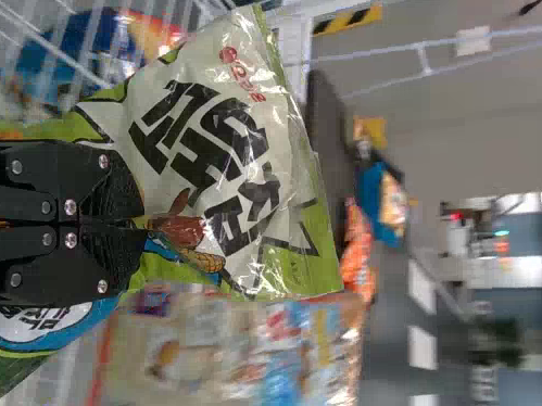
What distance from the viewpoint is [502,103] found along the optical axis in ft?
5.199

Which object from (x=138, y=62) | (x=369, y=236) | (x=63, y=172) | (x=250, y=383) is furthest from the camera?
(x=369, y=236)

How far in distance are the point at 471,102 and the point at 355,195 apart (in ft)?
2.042

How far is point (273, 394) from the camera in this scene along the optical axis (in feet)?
0.950

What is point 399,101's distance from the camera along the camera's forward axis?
5.715ft

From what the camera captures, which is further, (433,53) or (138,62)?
(433,53)

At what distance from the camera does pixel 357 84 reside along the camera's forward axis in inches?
70.37

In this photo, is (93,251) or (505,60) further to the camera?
(505,60)

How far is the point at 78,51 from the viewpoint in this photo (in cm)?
43.0

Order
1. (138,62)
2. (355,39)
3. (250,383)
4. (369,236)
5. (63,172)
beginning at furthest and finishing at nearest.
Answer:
(355,39) > (369,236) > (138,62) > (250,383) > (63,172)

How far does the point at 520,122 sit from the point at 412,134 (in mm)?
414

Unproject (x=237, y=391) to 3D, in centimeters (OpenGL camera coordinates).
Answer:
(-2.3, -12.9, -28.7)

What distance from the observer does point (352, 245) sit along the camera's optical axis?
131.4 centimetres

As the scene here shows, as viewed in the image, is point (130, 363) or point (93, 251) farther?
point (130, 363)

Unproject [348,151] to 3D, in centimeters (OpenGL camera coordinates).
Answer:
(26.3, 17.5, -145.7)

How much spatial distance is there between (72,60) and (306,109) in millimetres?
931

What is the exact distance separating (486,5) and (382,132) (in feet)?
2.105

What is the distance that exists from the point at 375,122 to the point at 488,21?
0.591 metres

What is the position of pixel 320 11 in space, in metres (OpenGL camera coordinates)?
(0.057, 0.217, -0.489)

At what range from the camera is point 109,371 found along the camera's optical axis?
1.015 ft

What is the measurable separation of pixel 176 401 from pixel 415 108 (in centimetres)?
166.6

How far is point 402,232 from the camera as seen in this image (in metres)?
1.647

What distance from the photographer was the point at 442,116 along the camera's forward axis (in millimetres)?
1713
